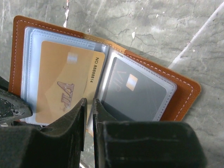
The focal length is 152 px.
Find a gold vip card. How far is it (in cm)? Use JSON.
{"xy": [60, 80], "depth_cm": 14.0}
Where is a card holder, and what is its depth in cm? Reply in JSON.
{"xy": [20, 38], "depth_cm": 12.6}
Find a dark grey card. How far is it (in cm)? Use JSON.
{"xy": [135, 91], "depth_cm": 11.7}
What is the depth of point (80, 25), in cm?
15.2
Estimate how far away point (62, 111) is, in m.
0.157
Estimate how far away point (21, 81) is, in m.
0.141
